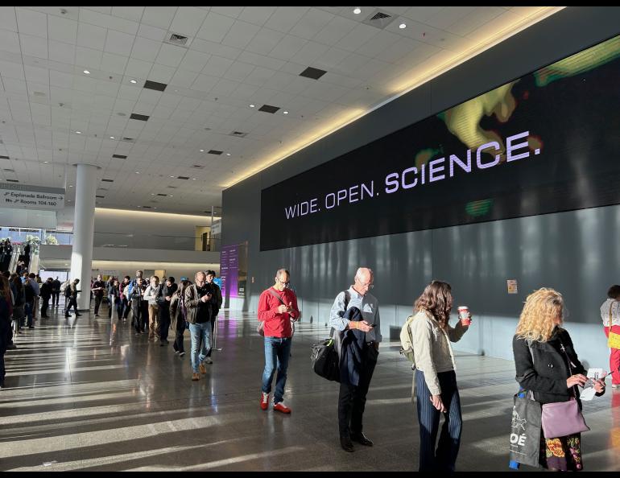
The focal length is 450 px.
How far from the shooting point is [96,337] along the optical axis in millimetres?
10523

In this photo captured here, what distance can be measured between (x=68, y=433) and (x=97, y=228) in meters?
32.7

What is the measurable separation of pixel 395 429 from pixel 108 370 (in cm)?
462

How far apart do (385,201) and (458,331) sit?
8527 mm

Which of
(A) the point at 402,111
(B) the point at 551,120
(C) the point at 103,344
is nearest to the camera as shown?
(B) the point at 551,120

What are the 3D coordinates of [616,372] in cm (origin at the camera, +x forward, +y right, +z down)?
(611, 417, 182)

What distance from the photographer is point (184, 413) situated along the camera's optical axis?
4664 mm

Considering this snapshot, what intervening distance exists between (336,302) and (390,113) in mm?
8984

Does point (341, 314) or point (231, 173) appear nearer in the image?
point (341, 314)

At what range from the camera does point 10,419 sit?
439 cm

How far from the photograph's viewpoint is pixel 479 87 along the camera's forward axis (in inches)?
360

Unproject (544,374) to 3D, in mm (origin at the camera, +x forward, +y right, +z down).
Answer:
(2703, 1414, 817)

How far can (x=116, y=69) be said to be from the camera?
10422 mm

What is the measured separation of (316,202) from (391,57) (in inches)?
236

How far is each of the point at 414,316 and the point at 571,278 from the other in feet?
17.8

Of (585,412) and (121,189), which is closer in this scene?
(585,412)

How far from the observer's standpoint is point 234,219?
2194 centimetres

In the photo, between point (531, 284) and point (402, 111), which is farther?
point (402, 111)

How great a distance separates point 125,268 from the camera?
3080 centimetres

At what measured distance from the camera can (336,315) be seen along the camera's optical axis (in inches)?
150

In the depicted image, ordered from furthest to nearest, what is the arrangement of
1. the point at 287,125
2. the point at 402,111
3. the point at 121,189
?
the point at 121,189
the point at 287,125
the point at 402,111

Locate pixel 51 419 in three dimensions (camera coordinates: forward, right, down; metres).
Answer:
(4.41, -2.55, 1.78)

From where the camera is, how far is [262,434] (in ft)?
13.3
